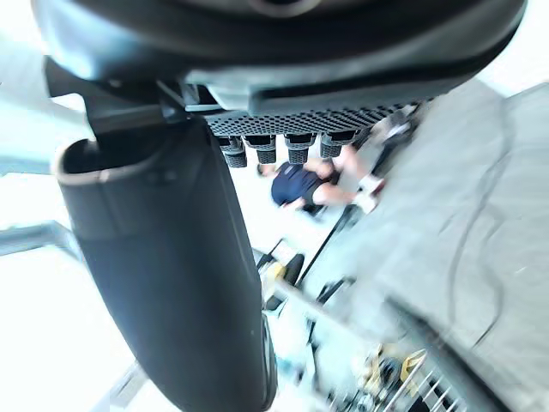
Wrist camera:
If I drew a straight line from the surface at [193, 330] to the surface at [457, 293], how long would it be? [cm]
131.0 centimeters.
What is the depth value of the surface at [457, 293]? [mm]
1079 millimeters.
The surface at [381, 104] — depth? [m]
0.060 meters.
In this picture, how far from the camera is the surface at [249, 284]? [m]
0.072 meters.
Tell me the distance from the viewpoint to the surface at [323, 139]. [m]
0.122 meters.
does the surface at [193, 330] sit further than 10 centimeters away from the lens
Nope.
